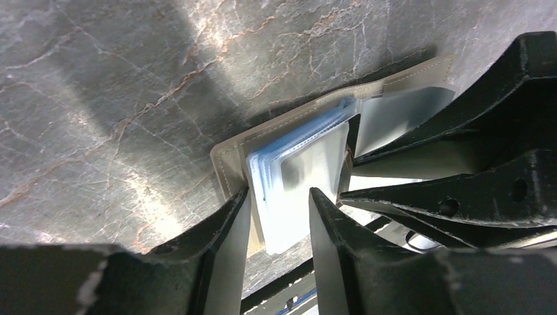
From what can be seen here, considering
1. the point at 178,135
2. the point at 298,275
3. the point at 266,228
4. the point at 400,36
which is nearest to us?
the point at 178,135

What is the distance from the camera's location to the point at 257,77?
4.79 inches

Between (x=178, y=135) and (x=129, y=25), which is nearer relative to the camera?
(x=129, y=25)

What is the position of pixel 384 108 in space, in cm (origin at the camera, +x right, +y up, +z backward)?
(6.1, 3.0, -17.1)

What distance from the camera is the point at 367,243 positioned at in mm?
80

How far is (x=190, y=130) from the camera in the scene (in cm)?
12.1

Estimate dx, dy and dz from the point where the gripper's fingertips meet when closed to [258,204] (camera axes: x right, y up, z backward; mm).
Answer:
(-12, -7, -9)

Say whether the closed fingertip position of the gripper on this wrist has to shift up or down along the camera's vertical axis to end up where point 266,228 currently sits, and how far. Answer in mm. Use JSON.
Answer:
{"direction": "down", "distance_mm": 25}

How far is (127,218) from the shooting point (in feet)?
0.439

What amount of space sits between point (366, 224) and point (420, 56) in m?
0.194

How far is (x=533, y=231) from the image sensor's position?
0.320 feet

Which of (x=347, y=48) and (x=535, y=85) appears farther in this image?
(x=347, y=48)

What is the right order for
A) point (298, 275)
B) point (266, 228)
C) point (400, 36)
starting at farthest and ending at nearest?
point (298, 275) → point (266, 228) → point (400, 36)

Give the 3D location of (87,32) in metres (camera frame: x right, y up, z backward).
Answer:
(-0.057, 0.037, -0.083)

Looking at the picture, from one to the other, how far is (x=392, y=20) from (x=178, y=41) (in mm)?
103

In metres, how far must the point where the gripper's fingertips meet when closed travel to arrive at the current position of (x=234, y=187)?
0.026

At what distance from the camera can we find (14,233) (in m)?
0.110

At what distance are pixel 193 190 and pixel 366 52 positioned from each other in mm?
113

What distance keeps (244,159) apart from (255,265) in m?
0.124

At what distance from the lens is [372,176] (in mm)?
190

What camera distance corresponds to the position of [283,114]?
0.469 feet

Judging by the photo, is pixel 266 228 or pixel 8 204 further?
pixel 266 228

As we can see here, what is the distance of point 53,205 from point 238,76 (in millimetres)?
89

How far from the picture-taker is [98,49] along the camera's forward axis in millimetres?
87

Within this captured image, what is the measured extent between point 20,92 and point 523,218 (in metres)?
0.156

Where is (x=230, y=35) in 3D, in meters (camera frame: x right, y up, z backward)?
(-0.020, 0.045, -0.104)

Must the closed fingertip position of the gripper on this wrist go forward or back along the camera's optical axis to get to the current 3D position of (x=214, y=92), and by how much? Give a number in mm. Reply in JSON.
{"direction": "back", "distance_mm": 33}
